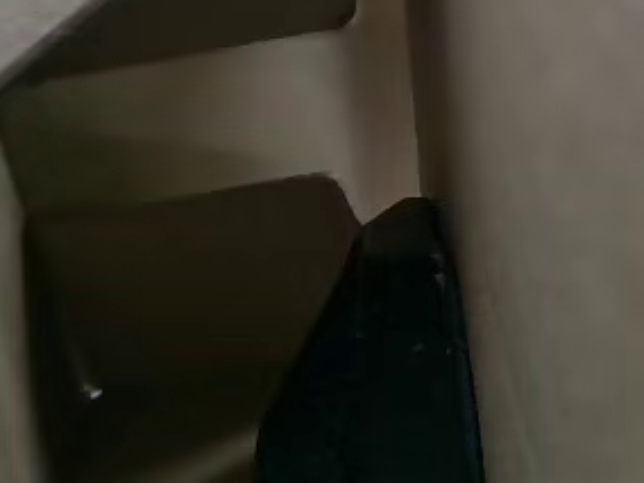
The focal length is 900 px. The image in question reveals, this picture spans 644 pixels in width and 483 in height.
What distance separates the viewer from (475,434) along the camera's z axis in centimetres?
6.3

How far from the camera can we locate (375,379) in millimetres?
66

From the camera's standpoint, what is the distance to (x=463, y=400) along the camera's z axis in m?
0.064

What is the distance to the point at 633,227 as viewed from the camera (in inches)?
2.19

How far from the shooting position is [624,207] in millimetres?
56

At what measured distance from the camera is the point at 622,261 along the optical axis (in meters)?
0.057

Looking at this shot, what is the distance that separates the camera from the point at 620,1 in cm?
5.4

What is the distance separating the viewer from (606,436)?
0.060 meters

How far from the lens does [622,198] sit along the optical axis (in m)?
0.056
